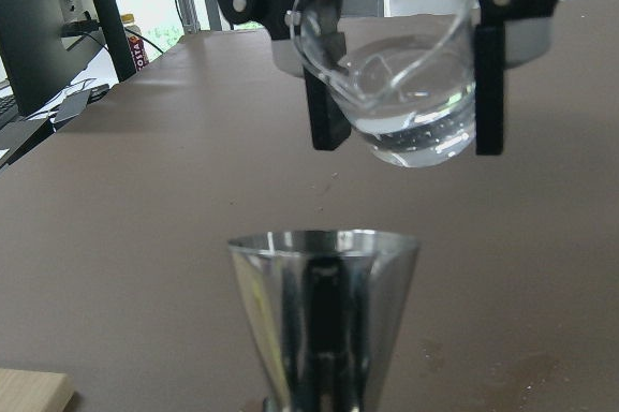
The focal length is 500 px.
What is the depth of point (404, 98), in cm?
13.4
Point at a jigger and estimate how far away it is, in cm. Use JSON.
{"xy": [324, 293], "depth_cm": 10.2}
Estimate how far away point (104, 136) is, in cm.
72.3
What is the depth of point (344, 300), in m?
0.103
